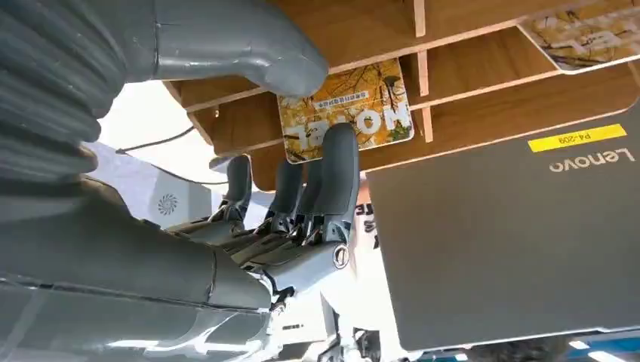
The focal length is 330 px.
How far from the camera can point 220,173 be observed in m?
0.508

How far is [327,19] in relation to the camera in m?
0.136

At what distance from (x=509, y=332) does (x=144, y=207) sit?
4.821 feet

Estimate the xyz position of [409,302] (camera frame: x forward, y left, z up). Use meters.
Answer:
(0.235, -0.064, -0.086)

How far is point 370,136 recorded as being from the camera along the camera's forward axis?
5.40 inches

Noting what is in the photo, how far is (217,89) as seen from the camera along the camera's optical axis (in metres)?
0.136

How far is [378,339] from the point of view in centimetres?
188.1

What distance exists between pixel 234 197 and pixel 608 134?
0.296m

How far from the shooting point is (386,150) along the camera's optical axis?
0.547 feet

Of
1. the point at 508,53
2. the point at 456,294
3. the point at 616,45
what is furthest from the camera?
the point at 456,294

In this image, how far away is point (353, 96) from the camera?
0.137 meters

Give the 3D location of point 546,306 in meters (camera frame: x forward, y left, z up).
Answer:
(0.215, -0.150, -0.082)

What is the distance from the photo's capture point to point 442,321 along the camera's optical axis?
224 millimetres

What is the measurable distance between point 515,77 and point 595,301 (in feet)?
0.580

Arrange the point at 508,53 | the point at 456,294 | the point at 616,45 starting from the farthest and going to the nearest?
the point at 456,294
the point at 508,53
the point at 616,45

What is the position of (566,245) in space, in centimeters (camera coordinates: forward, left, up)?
(23.0, -17.5, -4.4)

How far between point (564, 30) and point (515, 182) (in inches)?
7.08

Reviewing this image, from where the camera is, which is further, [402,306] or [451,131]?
[402,306]

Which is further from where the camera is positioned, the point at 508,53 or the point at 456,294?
the point at 456,294

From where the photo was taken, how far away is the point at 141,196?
4.590ft

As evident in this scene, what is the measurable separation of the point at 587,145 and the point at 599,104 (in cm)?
14.8

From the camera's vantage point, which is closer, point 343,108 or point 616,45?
point 616,45

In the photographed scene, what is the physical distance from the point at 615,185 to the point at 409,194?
0.491 ft
